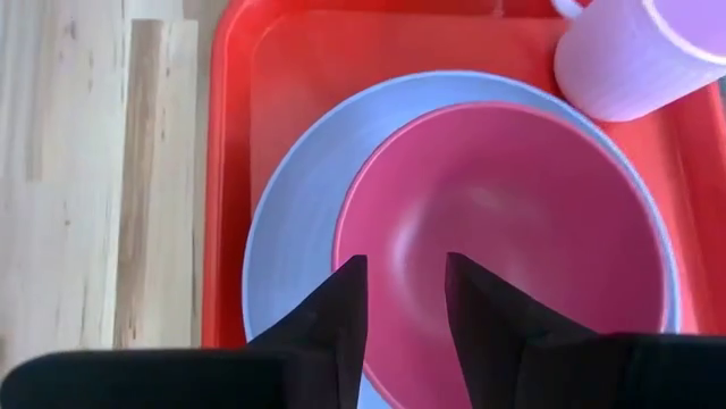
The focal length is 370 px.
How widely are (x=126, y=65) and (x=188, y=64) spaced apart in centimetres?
4.1

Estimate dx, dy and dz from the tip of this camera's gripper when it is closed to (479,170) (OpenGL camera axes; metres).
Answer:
(0.048, 0.037, -0.085)

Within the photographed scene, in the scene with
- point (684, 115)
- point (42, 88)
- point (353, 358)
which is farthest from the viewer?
point (684, 115)

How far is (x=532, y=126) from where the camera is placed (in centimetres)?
17.2

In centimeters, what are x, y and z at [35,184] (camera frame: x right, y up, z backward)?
(-20.9, 1.3, -22.7)

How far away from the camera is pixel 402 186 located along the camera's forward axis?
18.5 cm

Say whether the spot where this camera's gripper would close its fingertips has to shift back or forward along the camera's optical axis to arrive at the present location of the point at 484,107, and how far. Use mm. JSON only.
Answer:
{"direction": "forward", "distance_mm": 58}

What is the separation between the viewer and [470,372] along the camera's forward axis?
0.273ft

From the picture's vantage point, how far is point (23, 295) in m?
0.214

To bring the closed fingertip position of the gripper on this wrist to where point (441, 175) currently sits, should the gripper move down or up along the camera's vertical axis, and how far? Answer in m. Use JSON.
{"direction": "up", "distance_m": 0.034}

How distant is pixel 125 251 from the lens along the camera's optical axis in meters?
0.226

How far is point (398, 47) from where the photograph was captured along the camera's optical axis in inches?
10.70

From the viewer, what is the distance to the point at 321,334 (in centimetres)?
6.1

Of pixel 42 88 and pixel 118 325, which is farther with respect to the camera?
pixel 42 88

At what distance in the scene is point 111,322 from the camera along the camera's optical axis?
217 millimetres

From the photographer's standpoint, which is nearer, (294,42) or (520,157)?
(520,157)

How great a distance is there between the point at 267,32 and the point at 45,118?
0.155 meters

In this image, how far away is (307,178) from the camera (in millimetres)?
224

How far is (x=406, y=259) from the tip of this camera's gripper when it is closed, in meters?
0.093

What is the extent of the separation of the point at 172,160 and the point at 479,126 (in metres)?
0.193

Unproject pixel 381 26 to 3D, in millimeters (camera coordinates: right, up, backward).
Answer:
(9, 133, -273)

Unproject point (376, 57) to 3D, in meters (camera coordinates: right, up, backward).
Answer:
(0.005, 0.108, -0.268)

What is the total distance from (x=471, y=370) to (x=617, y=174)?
135mm

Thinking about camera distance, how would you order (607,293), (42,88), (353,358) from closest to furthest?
(353,358)
(607,293)
(42,88)

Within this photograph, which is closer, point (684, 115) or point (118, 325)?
point (118, 325)

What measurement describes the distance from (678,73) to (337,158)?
0.666ft

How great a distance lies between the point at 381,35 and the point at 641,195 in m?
0.198
